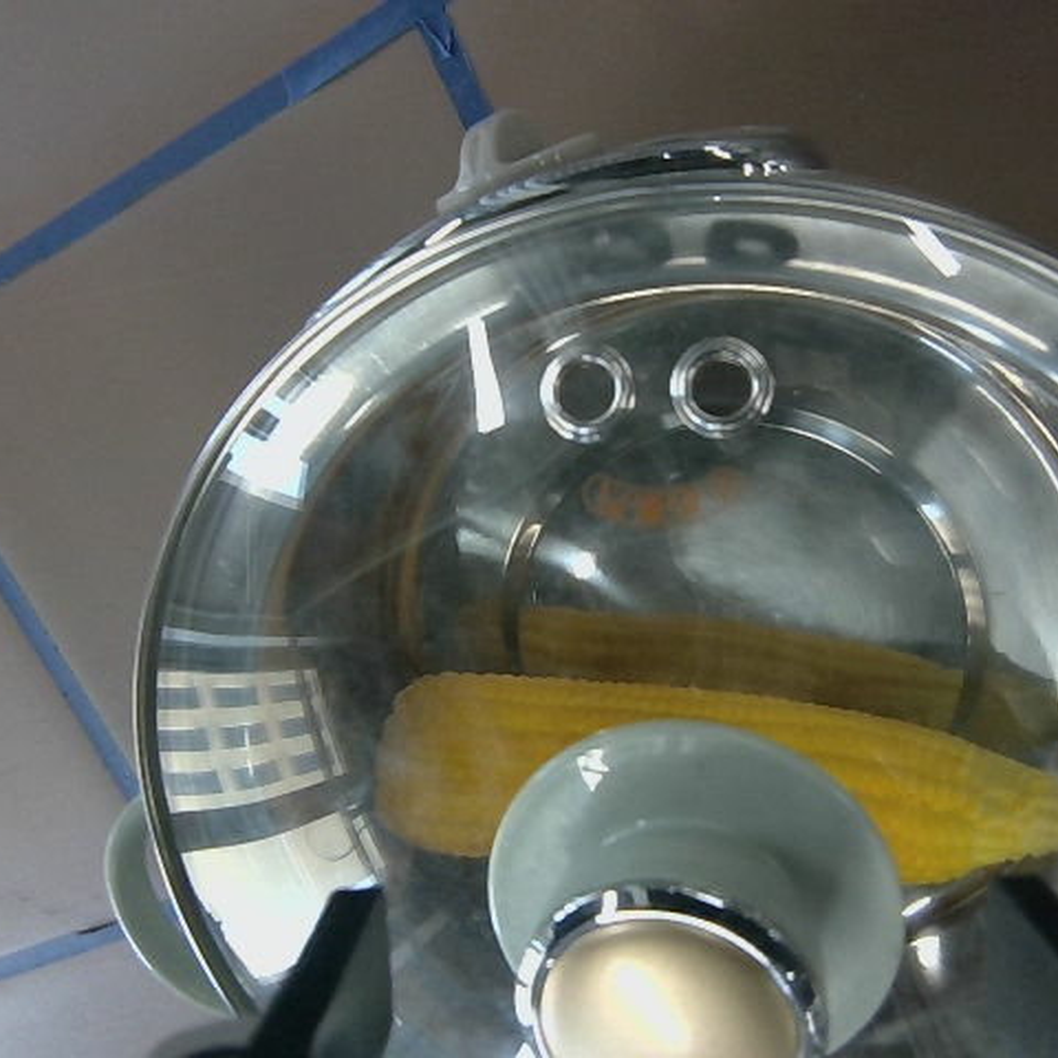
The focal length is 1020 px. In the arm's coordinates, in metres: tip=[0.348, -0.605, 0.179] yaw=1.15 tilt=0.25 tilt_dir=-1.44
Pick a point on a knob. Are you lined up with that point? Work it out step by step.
Knob: at (668, 979)
Going straight down, the gripper lands at: (681, 905)
Error right in the image ≈ 0.003 m
Error up in the image ≈ 0.008 m (measured in the arm's xy plane; from this camera angle, the point appears below the landing spot)
Image right, in the arm's axes = (cos(yaw), sin(yaw)) = (cos(1.15), sin(1.15)) = (0.408, 0.913)
Image up, in the arm's axes = (-sin(yaw), cos(yaw)) = (-0.913, 0.408)
Move = error right × image right + error up × image up = 0.003 × (0.408, 0.913) + 0.008 × (-0.913, 0.408) = (-0.006, 0.006) m
New position = tip + move = (0.348, -0.605) + (-0.006, 0.006) = (0.342, -0.599) m
Distance to move = √((-0.006)² + 0.006²) = 0.008 m
Lined up (within 0.02 m)? 0.008 < 0.02, so yes
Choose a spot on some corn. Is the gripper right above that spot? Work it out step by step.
Corn: at (891, 779)
Going straight down, the gripper lands at: (681, 905)
Error right in the image ≈ 0.037 m
Error up in the image ≈ -0.019 m (measured in the arm's xy plane; from this camera angle, the point appears above the landing spot)
Image right, in the arm's axes = (cos(yaw), sin(yaw)) = (cos(1.15), sin(1.15)) = (0.408, 0.913)
Image up, in the arm's axes = (-sin(yaw), cos(yaw)) = (-0.913, 0.408)
Move = error right × image right + error up × image up = 0.037 × (0.408, 0.913) + (-0.019) × (-0.913, 0.408) = (0.032, 0.026) m
New position = tip + move = (0.348, -0.605) + (0.032, 0.026) = (0.380, -0.579) m
Distance to move = √(0.032² + 0.026²) = 0.041 m
Lined up (within 0.02 m)? 0.041 ≥ 0.02, so no
